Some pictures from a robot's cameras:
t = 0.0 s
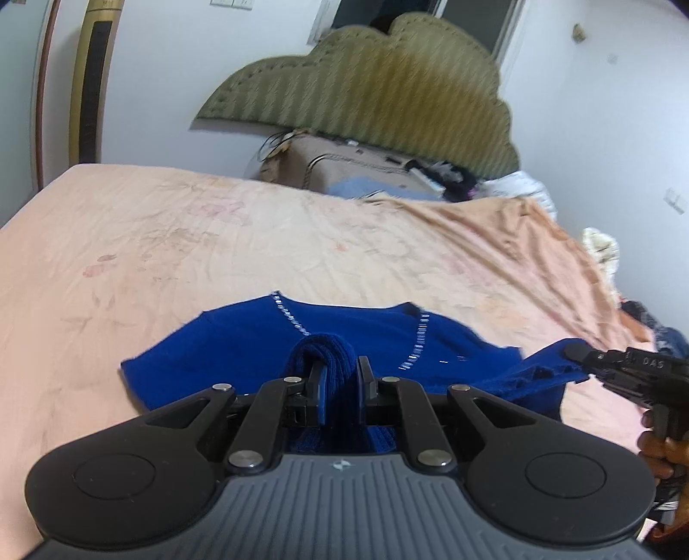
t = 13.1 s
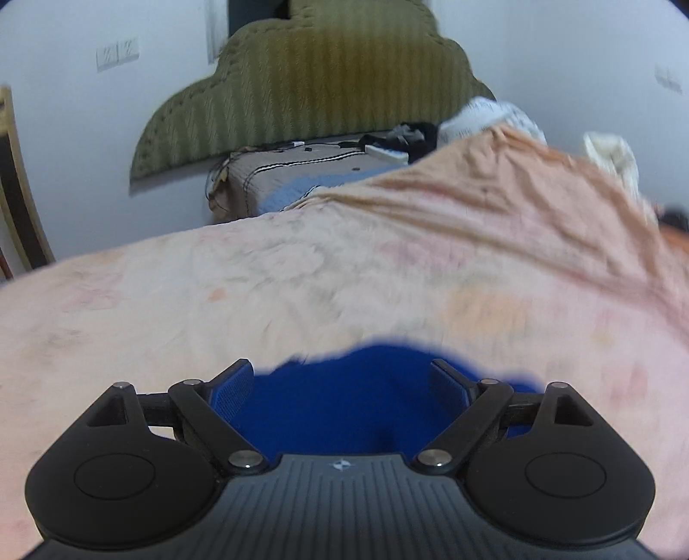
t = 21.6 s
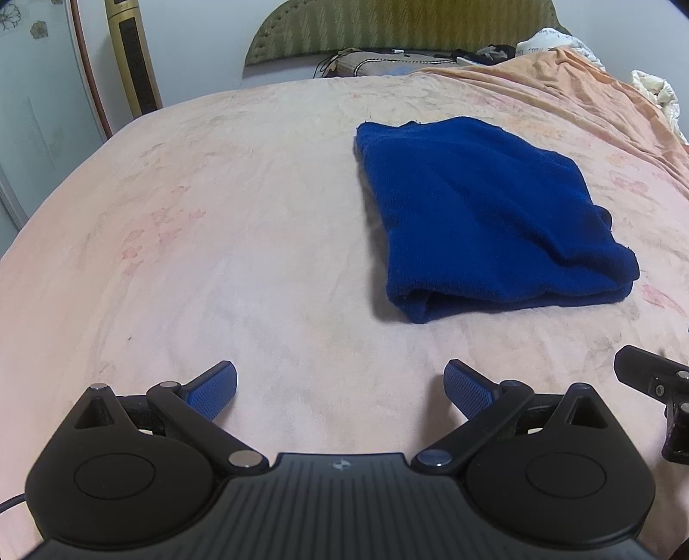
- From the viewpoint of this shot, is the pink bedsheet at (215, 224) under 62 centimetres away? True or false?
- True.
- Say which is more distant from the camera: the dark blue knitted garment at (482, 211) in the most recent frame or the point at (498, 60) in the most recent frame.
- The point at (498, 60) in the most recent frame.
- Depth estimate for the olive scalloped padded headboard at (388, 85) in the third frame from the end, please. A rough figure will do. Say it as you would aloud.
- One hundred twenty-seven centimetres.
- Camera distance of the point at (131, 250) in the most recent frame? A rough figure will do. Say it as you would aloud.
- Twenty-five centimetres.
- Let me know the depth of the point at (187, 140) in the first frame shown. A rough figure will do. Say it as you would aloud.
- One hundred twelve centimetres.
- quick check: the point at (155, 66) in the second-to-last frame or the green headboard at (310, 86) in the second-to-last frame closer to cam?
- The point at (155, 66) in the second-to-last frame.
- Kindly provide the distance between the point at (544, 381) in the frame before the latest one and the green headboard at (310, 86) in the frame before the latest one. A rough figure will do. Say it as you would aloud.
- One hundred thirty-two centimetres.
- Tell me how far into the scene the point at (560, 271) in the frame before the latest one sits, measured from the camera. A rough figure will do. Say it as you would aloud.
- Thirty-six centimetres.
